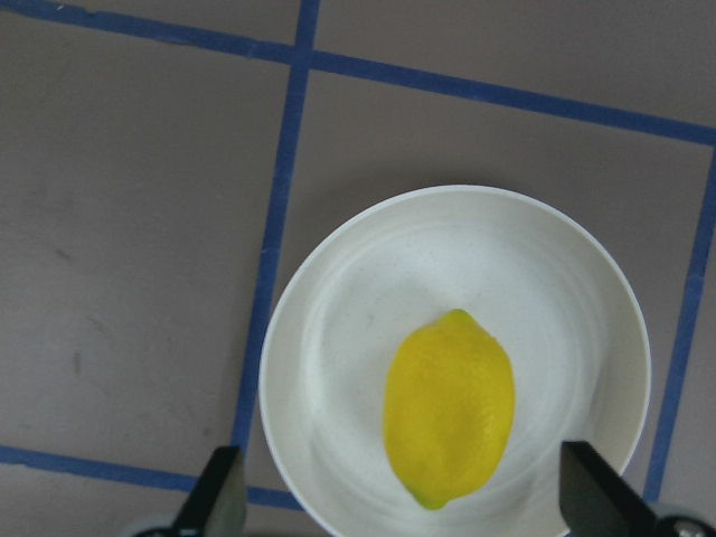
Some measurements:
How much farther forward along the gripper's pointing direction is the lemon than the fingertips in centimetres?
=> 7
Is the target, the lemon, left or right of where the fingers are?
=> right
